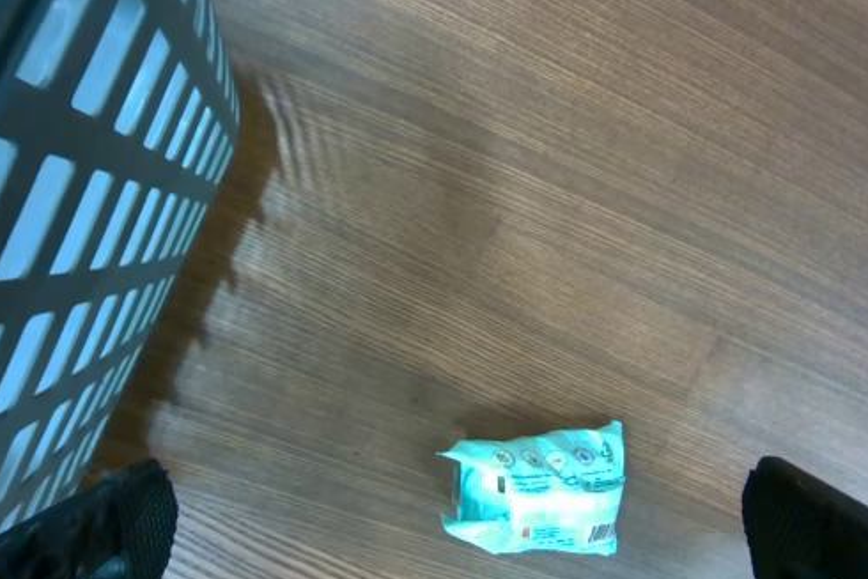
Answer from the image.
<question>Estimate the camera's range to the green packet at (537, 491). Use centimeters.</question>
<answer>31.5 cm.</answer>
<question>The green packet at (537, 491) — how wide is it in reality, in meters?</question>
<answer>0.061 m.</answer>
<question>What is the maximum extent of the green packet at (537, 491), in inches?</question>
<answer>3.9 in.</answer>
